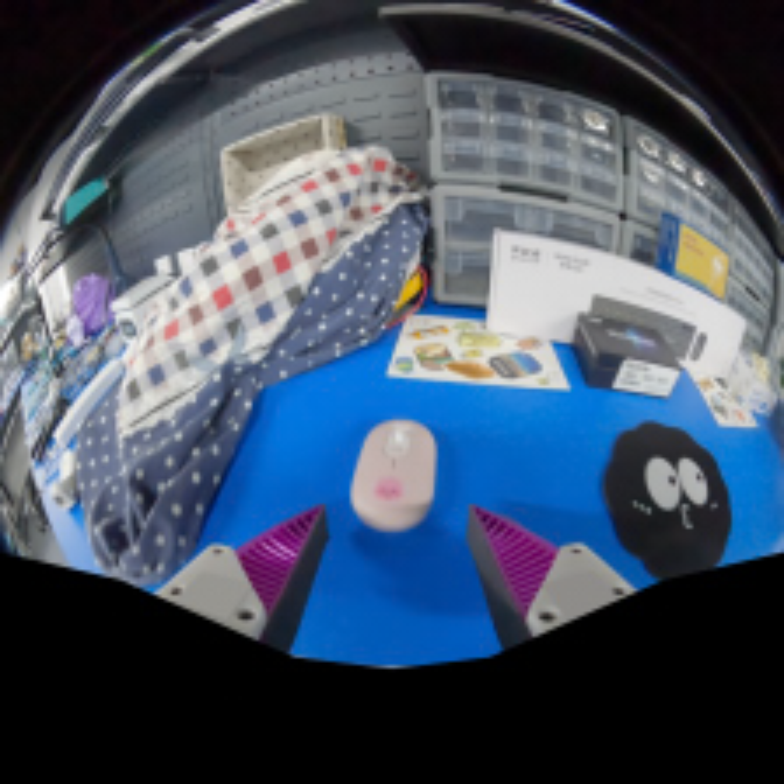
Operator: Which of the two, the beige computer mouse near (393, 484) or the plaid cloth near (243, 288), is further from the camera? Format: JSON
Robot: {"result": "plaid cloth"}
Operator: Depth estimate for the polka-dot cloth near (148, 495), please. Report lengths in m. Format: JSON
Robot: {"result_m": 0.191}
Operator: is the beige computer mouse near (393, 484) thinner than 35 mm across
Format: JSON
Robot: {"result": false}
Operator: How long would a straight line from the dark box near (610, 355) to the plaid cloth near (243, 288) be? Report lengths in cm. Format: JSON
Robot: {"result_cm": 40.3}
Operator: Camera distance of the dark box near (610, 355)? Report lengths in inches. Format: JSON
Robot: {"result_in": 11.0}
